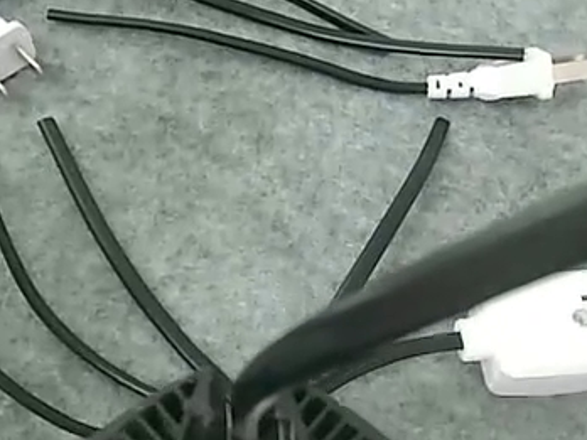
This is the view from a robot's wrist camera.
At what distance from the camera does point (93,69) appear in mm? 252 mm
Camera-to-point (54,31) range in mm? 258 mm
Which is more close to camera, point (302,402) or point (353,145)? point (302,402)
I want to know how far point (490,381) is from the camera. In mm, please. 207 mm
